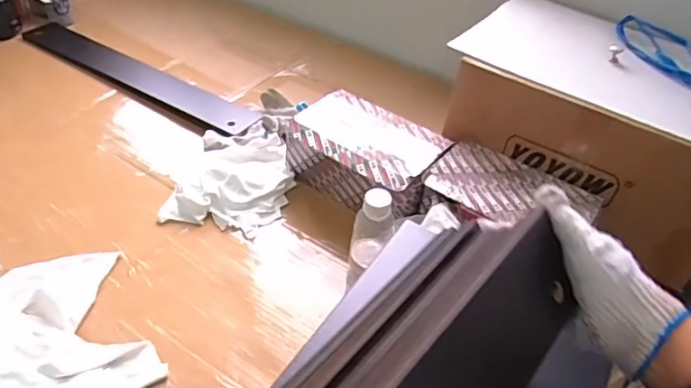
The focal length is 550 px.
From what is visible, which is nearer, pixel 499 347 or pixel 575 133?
pixel 499 347

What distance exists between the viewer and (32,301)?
69.4 centimetres

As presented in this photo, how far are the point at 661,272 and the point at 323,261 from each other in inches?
20.41

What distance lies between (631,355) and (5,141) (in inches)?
39.14

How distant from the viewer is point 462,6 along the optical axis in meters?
1.353

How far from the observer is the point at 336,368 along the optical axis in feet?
1.119

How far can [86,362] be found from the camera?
0.643 metres

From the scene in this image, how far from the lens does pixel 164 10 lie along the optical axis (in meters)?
1.486

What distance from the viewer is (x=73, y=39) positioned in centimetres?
125.6

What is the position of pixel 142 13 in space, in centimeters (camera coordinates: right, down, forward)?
(-54.0, -48.0, 145.8)

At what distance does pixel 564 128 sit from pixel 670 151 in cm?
14.3

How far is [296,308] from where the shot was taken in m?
0.745

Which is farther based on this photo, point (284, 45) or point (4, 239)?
point (284, 45)

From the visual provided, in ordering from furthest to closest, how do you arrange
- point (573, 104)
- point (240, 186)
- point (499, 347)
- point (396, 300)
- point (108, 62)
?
point (108, 62) > point (240, 186) > point (573, 104) > point (499, 347) > point (396, 300)

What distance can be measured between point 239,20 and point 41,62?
512 millimetres

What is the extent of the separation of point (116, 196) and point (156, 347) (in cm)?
30.1

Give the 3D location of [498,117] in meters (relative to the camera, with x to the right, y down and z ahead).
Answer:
(0.239, -0.119, 0.853)

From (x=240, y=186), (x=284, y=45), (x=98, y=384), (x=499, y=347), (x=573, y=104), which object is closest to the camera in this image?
(x=499, y=347)

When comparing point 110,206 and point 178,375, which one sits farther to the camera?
point 110,206

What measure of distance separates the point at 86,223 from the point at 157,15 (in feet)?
2.706

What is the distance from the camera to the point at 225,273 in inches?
30.66

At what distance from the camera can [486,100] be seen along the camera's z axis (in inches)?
33.44

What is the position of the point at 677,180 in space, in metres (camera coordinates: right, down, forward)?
(0.454, -0.018, 0.748)
